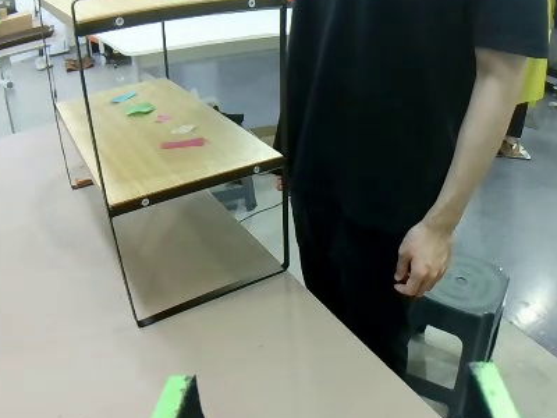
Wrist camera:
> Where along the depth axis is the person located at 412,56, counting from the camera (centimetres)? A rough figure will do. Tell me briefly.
Relative to the camera, the person located at 412,56 sits at a depth of 61 centimetres.
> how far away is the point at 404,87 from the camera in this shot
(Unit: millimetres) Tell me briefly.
The point at 404,87 appears at a camera distance of 637 millimetres.
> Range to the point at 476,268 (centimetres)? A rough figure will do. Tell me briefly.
From the viewpoint of this photo, the point at 476,268 is 135 centimetres away.
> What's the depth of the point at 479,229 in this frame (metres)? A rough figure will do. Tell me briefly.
The estimated depth of the point at 479,229 from the camera is 2.25 metres.
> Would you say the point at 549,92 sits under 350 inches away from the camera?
Yep.
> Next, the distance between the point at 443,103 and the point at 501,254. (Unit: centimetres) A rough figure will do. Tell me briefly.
Measured point to point, the point at 443,103 and the point at 501,254 are 168 centimetres apart.
